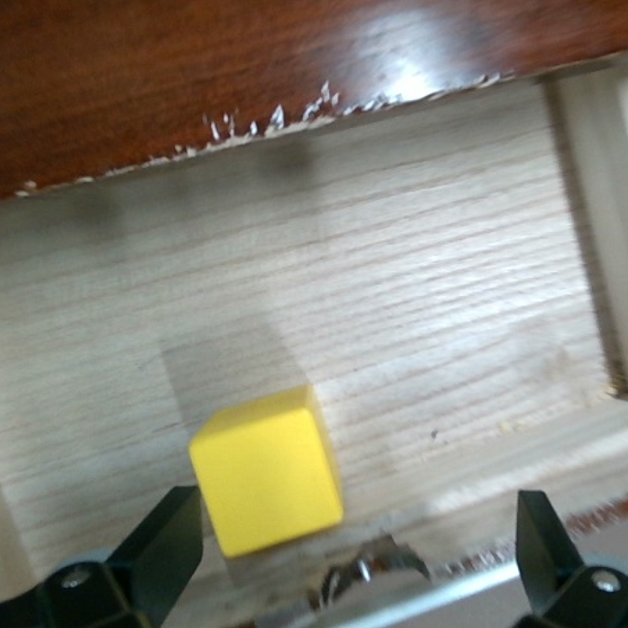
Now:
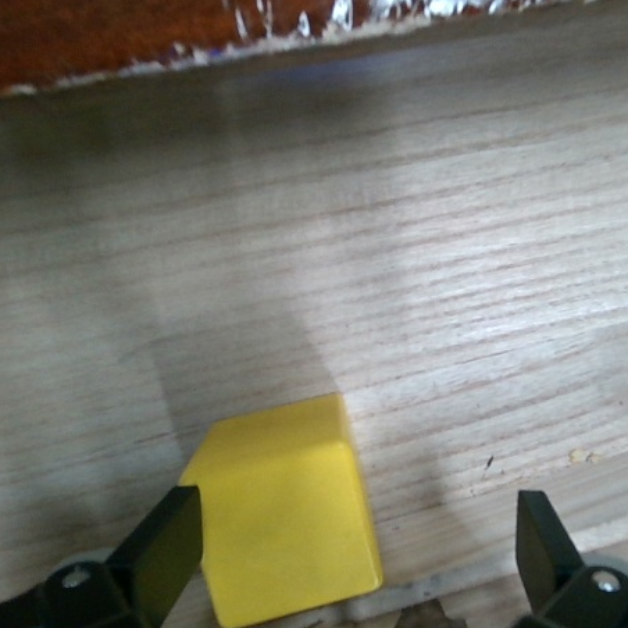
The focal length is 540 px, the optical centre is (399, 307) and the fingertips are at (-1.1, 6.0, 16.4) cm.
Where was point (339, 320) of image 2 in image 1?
[306, 327]
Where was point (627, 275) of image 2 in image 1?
[530, 279]
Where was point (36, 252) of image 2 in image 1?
[76, 288]
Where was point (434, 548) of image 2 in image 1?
[387, 498]
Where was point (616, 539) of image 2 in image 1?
[527, 481]
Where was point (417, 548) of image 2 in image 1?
[375, 500]
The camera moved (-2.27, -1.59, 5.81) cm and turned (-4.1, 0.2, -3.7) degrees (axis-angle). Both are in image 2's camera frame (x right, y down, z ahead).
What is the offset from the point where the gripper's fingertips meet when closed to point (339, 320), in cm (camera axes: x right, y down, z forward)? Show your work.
Same point in image 1: (306, 327)
Lens distortion: small
With the camera's turn undone = (306, 327) rotated by (4.1, -0.2, 3.7) degrees = (304, 282)
Parallax in y = 282 - 320 = -38 px
Pixels from centre = 282 - 307 = -25 px
Depth = (focal length × move down - pixels from centre × move ahead) / parallax = (540 × (-1.59) - (-25) × 5.81) / (-38) = (-858.6 - (-145.25)) / (-38) = -713.35 / (-38) = 18.8 cm
Right of the camera = (x - centre x) × depth / focal length = (339 - 399) × 18.8 / 540 = -2.1 cm
Down from the camera = (y - centre y) × depth / focal length = (320 - 307) × 18.8 / 540 = 0.5 cm
Offset = (right, down, depth) - fingertips = (-2.1, 0.5, 18.8) - (-1.1, 6.0, 16.4) = (-1.0, -5.5, 2.4) cm
Between the fingers? no
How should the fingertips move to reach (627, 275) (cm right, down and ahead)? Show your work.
Same point in image 1: (530, 279)
Lens distortion: small
With the camera's turn undone = (530, 279) rotated by (4.1, -0.2, 3.7) degrees = (532, 249)
Parallax in x = 532 - 627 = -95 px
Pixels from centre = 532 - 399 = 133 px
Depth = (focal length × move right - pixels from centre × move ahead) / parallax = (540 × (-2.27) - 133 × 5.81) / (-95) = (-1225.8 - 772.73) / (-95) = -1998.53 / (-95) = 21.0 cm
Right of the camera = (x - centre x) × depth / focal length = (627 - 399) × 21.0 / 540 = 8.9 cm
Down from the camera = (y - centre y) × depth / focal length = (275 - 307) × 21.0 / 540 = -1.2 cm
Offset = (right, down, depth) - fingertips = (8.9, -1.2, 21.0) - (-1.1, 6.0, 16.4) = (10.0, -7.2, 4.6) cm
Between the fingers? no
